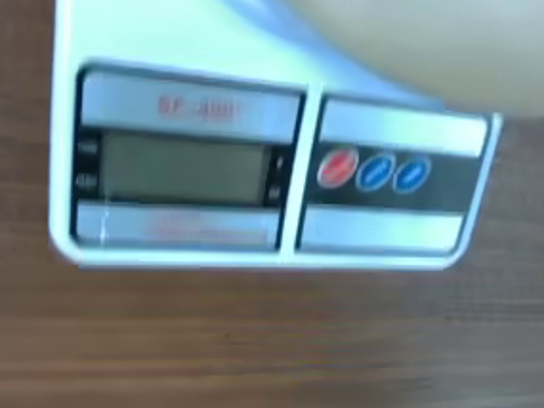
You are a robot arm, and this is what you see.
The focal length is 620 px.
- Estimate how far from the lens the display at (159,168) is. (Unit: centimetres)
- 18.8 cm
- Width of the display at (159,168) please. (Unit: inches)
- 0.8 in
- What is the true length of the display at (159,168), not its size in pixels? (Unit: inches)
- 2.0 in
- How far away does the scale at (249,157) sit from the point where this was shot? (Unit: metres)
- 0.197 m
